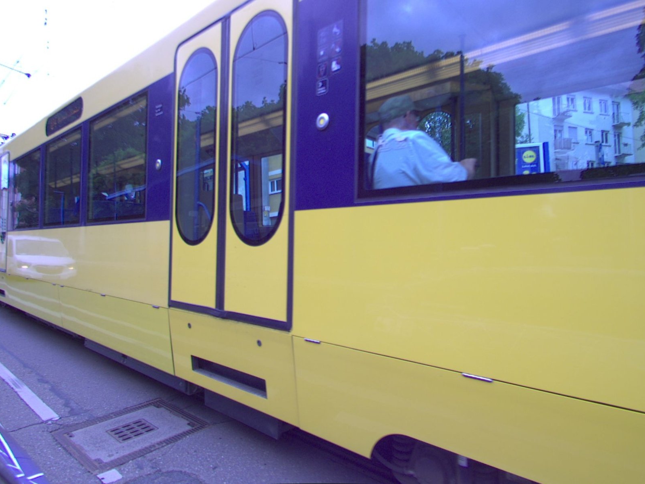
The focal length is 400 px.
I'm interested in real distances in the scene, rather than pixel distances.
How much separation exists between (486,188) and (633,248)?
0.52 m

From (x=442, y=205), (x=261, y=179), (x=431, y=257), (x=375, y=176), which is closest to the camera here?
(x=442, y=205)

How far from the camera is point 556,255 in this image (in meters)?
1.43

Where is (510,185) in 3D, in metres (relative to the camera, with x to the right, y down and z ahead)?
(0.73, -0.21, 1.55)

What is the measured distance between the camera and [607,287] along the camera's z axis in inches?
52.1

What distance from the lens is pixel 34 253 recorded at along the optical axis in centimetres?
583

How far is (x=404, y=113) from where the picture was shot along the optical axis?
190 cm

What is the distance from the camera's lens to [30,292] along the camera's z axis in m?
5.93

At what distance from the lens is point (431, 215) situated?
5.49 ft

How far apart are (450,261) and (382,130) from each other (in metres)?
0.77

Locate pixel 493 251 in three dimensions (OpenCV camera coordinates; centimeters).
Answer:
(69, 4, 163)

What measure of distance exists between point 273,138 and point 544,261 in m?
1.48

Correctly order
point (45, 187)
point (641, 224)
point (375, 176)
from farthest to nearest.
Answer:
point (45, 187) > point (375, 176) > point (641, 224)

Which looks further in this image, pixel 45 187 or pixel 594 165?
pixel 45 187

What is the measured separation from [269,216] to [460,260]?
1.06m

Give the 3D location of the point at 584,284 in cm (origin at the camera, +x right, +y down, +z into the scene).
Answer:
(89, 14, 136)

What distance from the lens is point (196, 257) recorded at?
2.99 m

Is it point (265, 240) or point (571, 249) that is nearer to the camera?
point (571, 249)

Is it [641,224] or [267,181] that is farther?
[267,181]

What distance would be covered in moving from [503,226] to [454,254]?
0.74ft

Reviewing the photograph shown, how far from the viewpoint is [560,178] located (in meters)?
1.46

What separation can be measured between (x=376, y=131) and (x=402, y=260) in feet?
2.02

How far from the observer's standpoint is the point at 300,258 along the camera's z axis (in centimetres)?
234
